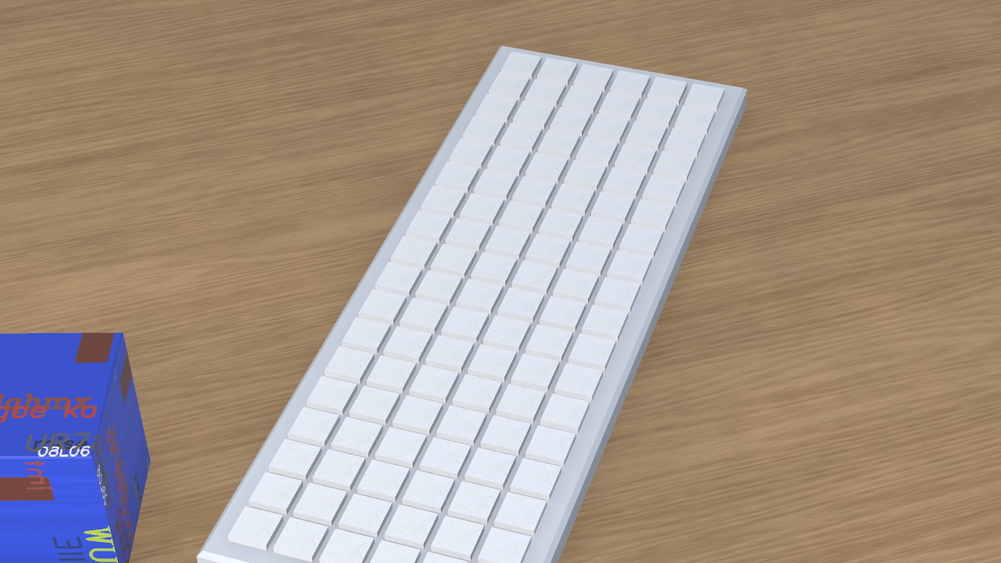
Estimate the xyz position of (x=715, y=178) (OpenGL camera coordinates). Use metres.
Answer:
(0.102, 0.049, -0.910)

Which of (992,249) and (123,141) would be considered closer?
(992,249)

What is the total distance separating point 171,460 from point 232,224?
152 mm

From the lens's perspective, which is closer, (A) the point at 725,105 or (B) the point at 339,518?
(B) the point at 339,518

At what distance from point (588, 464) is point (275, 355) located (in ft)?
0.511

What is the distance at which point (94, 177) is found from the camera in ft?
3.051

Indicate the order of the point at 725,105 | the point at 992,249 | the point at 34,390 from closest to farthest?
the point at 34,390
the point at 992,249
the point at 725,105

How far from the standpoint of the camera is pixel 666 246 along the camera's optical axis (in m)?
0.858

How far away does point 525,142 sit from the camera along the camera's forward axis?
0.914 m

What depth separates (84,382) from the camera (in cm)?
71.7

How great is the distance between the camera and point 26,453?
2.264 ft

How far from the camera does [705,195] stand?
894 millimetres

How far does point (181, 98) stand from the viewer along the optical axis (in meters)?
0.977

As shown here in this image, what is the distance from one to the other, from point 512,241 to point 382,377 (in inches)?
4.01

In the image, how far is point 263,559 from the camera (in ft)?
2.386

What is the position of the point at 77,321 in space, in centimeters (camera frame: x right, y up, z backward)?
(-18.8, -1.8, -85.2)

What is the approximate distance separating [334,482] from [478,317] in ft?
0.359

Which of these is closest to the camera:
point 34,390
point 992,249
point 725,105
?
point 34,390

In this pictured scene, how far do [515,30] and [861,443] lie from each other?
337 millimetres

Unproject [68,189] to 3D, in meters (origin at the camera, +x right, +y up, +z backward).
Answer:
(-0.209, 0.044, -0.923)

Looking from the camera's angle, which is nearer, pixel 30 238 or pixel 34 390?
pixel 34 390

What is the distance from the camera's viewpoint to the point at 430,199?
2.899ft

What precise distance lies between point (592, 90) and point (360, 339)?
0.676ft
